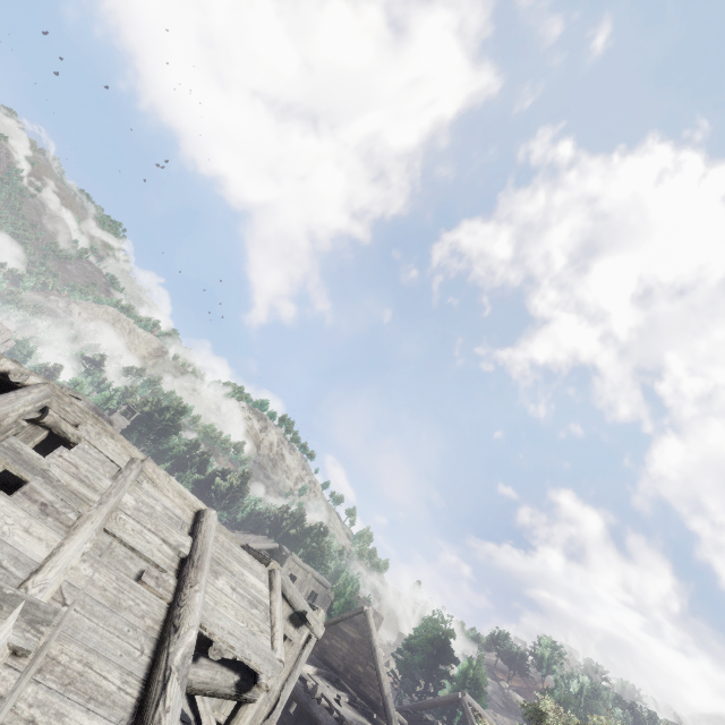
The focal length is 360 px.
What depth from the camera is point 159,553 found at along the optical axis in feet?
22.5

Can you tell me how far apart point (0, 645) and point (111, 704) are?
149 cm

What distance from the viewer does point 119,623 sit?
206 inches

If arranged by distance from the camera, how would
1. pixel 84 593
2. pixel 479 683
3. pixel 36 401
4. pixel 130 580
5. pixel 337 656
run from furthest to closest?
pixel 479 683, pixel 337 656, pixel 36 401, pixel 130 580, pixel 84 593

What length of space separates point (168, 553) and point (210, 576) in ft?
3.73

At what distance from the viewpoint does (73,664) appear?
4.39 meters

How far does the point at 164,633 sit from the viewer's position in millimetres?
5598

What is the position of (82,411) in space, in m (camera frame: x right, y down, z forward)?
(-6.25, 1.10, 8.09)

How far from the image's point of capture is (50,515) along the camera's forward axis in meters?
5.70

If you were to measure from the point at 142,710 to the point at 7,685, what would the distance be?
1551mm

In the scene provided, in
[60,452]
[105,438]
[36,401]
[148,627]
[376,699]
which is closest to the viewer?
[148,627]

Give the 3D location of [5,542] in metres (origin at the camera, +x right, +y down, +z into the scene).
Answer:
(-4.77, 2.40, 4.84)

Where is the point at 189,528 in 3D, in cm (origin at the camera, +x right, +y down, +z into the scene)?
(-394, 379, 827)

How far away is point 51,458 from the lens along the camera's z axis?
6.57 m

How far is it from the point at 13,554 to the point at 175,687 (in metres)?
2.78

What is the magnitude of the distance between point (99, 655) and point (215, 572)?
326 centimetres

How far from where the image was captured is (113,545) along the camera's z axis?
625cm

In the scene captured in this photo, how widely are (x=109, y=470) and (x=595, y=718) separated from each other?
46.4ft

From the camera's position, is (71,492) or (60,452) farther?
(60,452)

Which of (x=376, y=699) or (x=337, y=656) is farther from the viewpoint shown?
(x=337, y=656)

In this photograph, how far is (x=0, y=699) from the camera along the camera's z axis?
144 inches

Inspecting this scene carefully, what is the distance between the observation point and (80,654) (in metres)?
4.54

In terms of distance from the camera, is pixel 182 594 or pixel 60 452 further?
pixel 60 452
